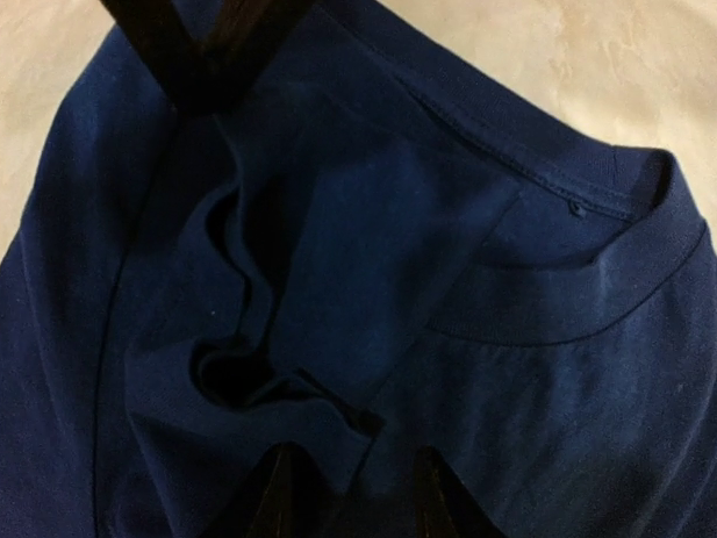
Along the viewing direction, how far away is the ribbed collar at (588, 303)? I need it in cm. A rough figure will do. Format: JSON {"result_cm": 10}
How far from the ribbed collar at (588, 303) is pixel (647, 13)? I need it in cm. A rough figure will do. Format: JSON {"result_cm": 15}
Ranking pixel (688, 296) and pixel (647, 13) by distance from the camera, which comes out farther? Format: JSON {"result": "pixel (647, 13)"}
Distance of pixel (636, 157) from the lens? I need it in cm. A rough figure will do. Format: JSON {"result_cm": 11}
In this picture, how far from the camera is pixel (417, 235)? I need it in cm. A rough figure will do. Format: JSON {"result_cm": 10}
distance from camera to pixel (661, 334)? I need it in cm. A rough figure will do. Format: JSON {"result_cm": 10}
Work out how far pixel (281, 503) is from pixel (636, 157). I need it in cm. A rough figure will do. Format: JSON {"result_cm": 15}
What's the range from the camera to pixel (281, 503)? I need it in cm. A rough figure will do. Format: JSON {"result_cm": 8}
